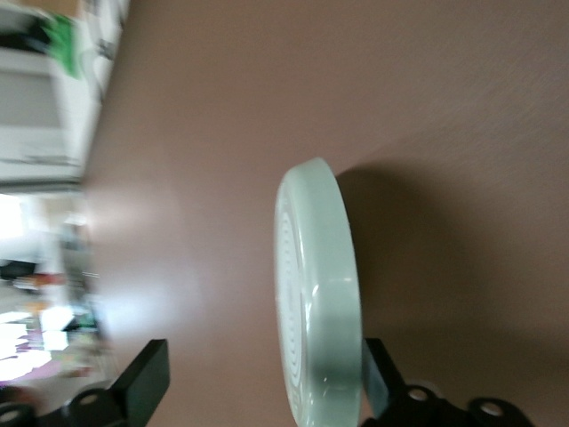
1. In this image, is the plate at (316, 294) over 30 centimeters away from the camera? Reply YES or NO.
NO
2. For this image, determine the depth of the surface at (544, 290). Measure in centimetres.
17 centimeters
3. Compare the depth of the surface at (298, 106) and the surface at (401, 47). Which is farther?
the surface at (298, 106)
4. Of the surface at (444, 211) and the surface at (189, 117), which has the smaller depth?
the surface at (444, 211)
5. Distance, the surface at (544, 290) to the plate at (316, 294) (centimetres)?
12 centimeters
